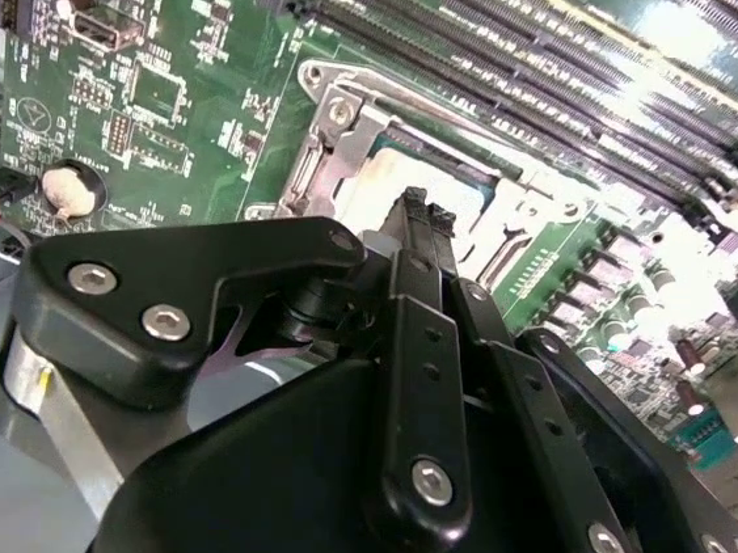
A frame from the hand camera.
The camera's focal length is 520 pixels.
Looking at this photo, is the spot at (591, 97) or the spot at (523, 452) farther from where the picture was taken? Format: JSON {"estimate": "spot at (591, 97)"}
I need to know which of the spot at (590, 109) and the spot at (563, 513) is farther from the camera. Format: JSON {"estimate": "spot at (590, 109)"}
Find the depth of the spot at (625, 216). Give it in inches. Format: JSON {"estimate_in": 6.7}
